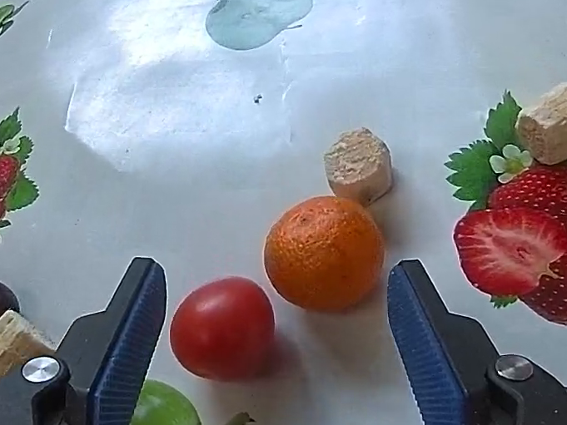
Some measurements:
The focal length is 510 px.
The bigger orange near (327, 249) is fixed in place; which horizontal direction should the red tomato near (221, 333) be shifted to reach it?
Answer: right
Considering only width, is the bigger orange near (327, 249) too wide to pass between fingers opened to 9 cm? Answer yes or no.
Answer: no
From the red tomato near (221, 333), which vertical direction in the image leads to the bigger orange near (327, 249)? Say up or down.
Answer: up
